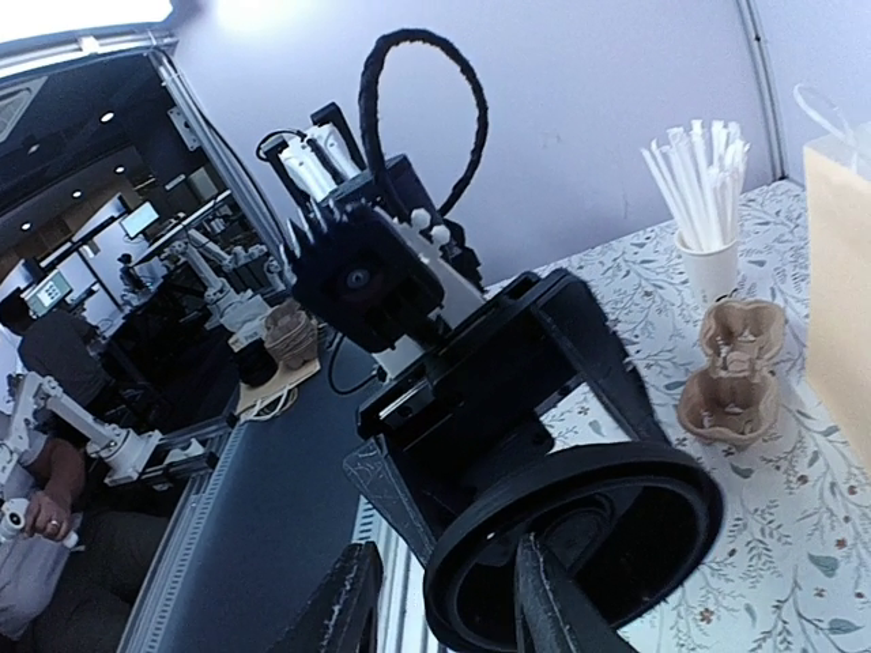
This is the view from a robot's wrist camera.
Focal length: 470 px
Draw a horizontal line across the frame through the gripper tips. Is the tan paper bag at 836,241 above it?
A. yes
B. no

A

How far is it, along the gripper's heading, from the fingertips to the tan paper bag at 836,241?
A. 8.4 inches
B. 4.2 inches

A

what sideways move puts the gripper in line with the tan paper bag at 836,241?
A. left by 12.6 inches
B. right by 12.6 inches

B

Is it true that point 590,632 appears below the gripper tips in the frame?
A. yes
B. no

A

